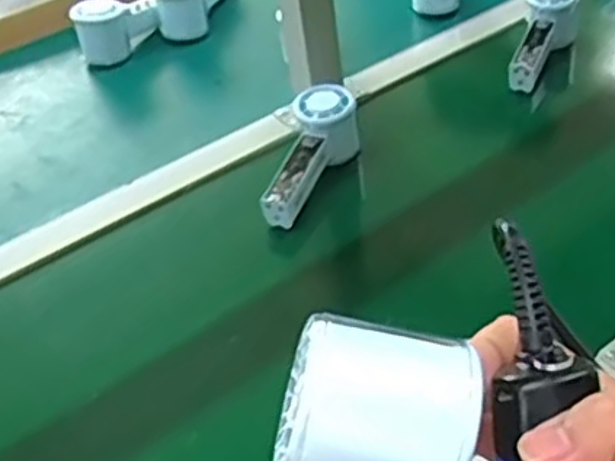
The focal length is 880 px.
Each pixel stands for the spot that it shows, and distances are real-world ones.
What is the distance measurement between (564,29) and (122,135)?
1.606 feet

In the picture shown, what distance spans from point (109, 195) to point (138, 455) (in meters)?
0.282

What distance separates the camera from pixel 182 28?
1058 millimetres

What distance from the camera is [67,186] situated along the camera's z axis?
877mm

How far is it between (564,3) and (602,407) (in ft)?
2.476

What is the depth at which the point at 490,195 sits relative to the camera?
54.49 inches

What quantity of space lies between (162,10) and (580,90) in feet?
1.622

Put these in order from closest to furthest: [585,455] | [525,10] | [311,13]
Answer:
[585,455] < [311,13] < [525,10]

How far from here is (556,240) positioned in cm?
142.6

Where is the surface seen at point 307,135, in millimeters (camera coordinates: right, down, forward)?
(3, -88, 819)

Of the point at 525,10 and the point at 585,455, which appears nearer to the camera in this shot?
the point at 585,455

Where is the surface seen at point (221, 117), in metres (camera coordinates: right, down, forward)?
(-0.090, -0.124, 0.976)

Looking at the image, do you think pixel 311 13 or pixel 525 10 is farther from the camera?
pixel 525 10

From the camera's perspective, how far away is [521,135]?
1.285 meters

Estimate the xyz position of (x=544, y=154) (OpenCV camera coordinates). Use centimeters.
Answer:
(36.0, -11.5, 129.4)

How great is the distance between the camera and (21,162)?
91.0 centimetres

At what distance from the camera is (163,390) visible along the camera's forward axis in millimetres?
669

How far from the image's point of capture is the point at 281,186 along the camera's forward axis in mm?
778

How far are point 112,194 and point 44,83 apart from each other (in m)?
0.245

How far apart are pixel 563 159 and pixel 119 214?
2.379ft

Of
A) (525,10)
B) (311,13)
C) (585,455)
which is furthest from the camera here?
(525,10)

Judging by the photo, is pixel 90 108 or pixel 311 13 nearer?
pixel 311 13

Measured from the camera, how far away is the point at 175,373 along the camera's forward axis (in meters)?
0.671
